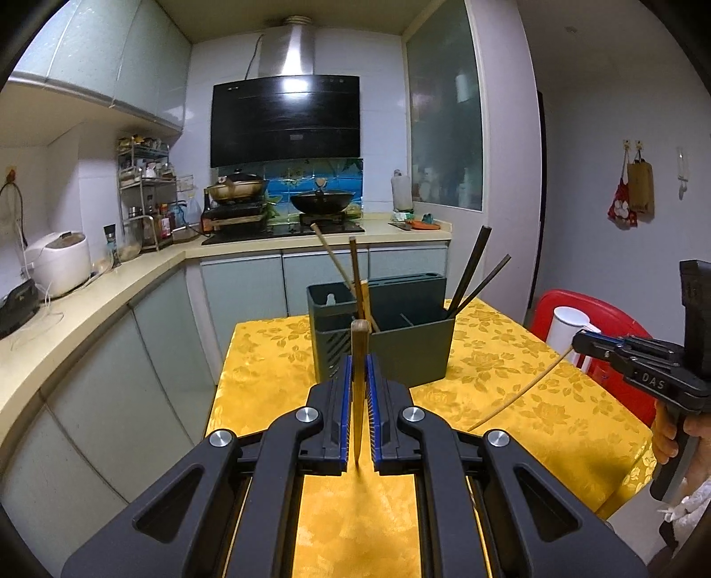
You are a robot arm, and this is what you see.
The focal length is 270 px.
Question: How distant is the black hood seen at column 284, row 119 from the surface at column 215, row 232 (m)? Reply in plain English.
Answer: About 0.724m.

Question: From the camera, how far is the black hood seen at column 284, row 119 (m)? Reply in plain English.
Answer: Its depth is about 1.227m.

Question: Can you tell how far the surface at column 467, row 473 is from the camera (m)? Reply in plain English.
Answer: I'd say 0.063m.

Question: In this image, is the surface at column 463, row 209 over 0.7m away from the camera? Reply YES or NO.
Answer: YES

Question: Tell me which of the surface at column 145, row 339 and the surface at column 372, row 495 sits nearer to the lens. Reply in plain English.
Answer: Should be the surface at column 372, row 495.

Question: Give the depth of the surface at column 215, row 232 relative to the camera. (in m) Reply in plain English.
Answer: About 1.348m from the camera.

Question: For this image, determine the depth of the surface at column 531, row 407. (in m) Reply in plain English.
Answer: 0.338m, roughly.

